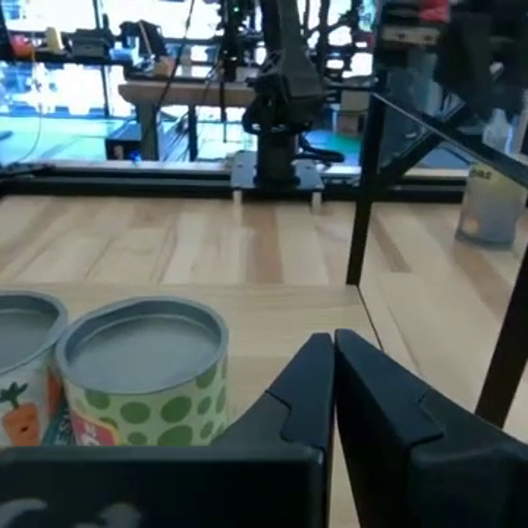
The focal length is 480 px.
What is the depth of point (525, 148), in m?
0.656
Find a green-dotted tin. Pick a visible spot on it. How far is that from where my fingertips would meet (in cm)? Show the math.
Where the fingertips would meet: pixel (330, 351), depth ≈ 11.0 cm
Green-dotted tin: pixel (143, 351), depth ≈ 19.6 cm
Ahead = object depth − fingertip depth = 19.6 − 11.0 = 8.6 cm
Right of the fingertips ≈ -6.9 cm
Down from the fingertips ≈ 1.5 cm
Total distance = √(ahead² + right² + down²) = √(8.6² + (-6.9)² + 1.5²) = 11.1 cm
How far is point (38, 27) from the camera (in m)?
3.181
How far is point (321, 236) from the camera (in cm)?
54.6
